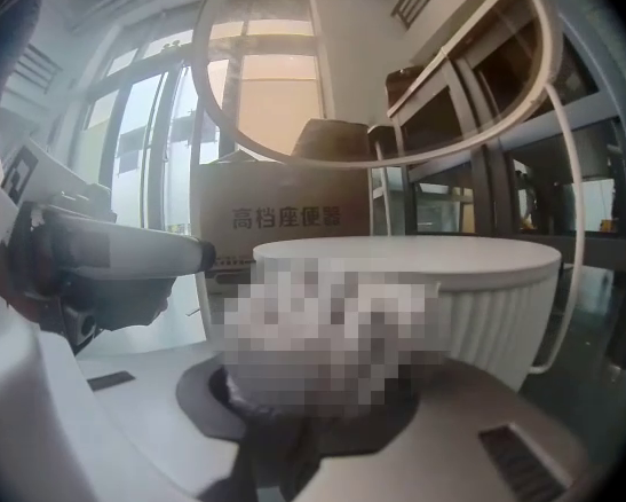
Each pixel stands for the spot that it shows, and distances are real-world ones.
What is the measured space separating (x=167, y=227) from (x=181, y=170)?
1.969 ft

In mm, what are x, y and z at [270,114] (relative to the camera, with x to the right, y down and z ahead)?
(-423, -1433, 1478)

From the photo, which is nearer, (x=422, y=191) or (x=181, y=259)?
(x=181, y=259)

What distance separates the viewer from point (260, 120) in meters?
1.466

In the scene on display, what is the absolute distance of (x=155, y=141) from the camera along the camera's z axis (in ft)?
3.914

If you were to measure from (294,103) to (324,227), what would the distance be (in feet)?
5.737

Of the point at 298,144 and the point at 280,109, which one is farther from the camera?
the point at 280,109

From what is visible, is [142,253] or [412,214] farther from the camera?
[412,214]

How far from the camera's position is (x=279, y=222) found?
60.8 centimetres

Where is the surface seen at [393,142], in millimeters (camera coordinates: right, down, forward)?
(418, -545, 757)

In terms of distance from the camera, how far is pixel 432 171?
52.1 centimetres

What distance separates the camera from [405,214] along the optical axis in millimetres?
699

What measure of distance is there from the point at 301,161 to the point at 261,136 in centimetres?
139.8

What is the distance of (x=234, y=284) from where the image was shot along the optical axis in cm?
59.3

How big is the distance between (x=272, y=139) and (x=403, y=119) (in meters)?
1.340

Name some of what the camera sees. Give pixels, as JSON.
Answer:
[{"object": "cloth", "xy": [330, 332]}]

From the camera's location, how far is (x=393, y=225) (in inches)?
33.41

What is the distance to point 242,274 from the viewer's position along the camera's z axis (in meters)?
0.597
